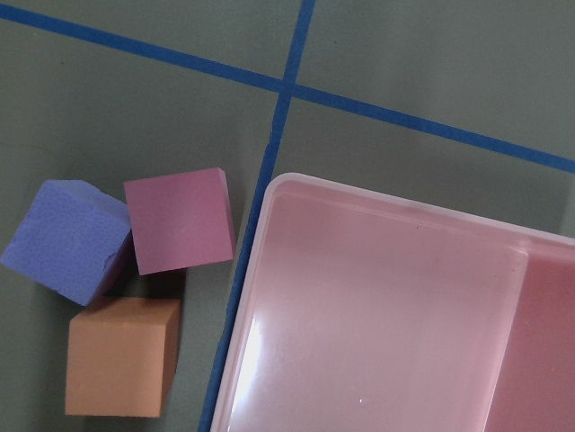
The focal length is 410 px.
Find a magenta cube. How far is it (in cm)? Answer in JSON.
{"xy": [181, 213], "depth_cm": 25.2}
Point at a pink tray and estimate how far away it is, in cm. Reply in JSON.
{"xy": [393, 314], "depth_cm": 33.5}
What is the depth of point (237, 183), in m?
0.316
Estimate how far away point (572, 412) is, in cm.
28.6
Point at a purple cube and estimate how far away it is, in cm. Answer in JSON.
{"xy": [68, 245], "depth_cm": 25.0}
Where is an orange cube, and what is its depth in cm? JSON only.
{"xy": [122, 342], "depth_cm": 25.8}
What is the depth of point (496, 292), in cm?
34.2
